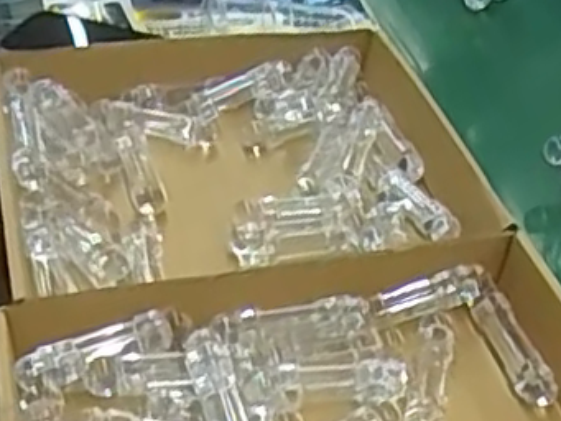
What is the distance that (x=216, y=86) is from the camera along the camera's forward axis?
777 mm

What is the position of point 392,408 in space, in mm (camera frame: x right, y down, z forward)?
(61, 109, 536)

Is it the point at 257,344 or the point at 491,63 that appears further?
the point at 491,63

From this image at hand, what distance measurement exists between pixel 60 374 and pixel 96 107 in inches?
10.50

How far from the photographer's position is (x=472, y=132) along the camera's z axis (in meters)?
1.404

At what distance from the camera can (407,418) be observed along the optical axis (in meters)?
0.535

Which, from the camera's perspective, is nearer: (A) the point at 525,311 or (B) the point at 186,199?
(A) the point at 525,311

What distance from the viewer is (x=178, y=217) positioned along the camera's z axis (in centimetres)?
70.6

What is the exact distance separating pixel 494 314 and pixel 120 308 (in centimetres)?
22.7

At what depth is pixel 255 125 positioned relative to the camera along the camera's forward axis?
2.447ft

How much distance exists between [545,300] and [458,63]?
0.803 metres

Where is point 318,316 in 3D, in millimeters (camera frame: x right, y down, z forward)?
(22, 62, 576)

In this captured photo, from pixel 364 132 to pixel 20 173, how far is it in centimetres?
25.0

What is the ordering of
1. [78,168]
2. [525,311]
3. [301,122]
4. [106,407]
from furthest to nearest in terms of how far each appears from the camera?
[301,122]
[78,168]
[525,311]
[106,407]

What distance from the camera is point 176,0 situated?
3.082 ft

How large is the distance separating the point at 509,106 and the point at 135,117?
2.427 feet

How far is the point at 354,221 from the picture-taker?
675 mm

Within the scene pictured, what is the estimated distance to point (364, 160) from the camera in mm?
730

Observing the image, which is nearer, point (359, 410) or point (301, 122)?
point (359, 410)

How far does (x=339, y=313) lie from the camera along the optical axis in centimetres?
57.7

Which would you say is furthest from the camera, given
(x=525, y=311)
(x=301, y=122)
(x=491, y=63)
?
(x=491, y=63)

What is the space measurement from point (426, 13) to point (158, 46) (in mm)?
460

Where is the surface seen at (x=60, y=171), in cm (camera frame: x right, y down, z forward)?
(-14.9, -2.6, 68.0)
